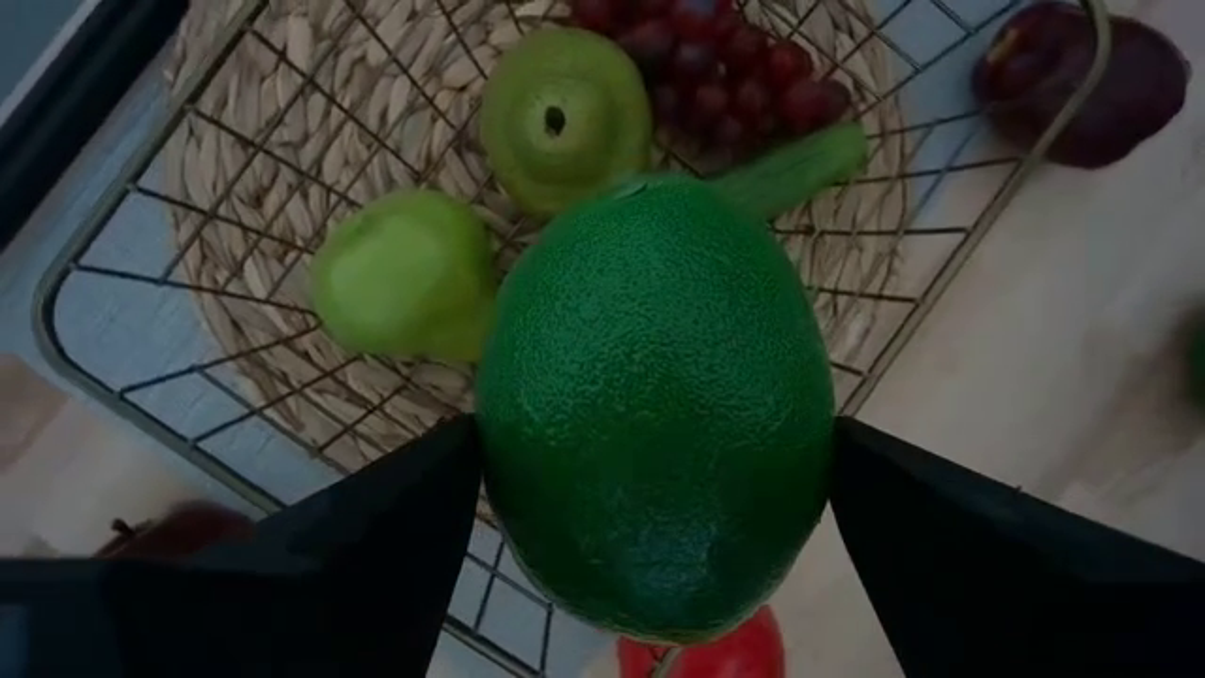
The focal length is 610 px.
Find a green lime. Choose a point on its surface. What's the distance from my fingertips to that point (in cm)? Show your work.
Where the fingertips would meet: pixel (663, 451), depth ≈ 11.0 cm
Green lime: pixel (654, 403), depth ≈ 8.7 cm
Forward = object depth - fingertip depth = 8.7 - 11.0 = -2.3 cm
Right of the fingertips ≈ -0.3 cm
Down from the fingertips ≈ -1.1 cm
Straight-line distance = √(forward² + right² + down²) = √((-2.3)² + (-0.3)² + (-1.1)²) = 2.6 cm
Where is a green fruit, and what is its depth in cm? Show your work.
Pixel: (400, 274)
Edge pixels: (401, 356), (410, 189)
Span in the image = √((410 - 401)² + (356 - 189)²) = 167 px
True span ≈ 6.9 cm
Depth = focal length × true span / span in the image = 610 × 6.9 / 167 = 25.2 cm
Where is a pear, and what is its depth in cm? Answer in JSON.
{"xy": [562, 113], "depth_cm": 21.2}
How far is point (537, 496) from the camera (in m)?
0.09
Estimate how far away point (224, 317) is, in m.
0.30
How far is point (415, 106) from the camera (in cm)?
30.0
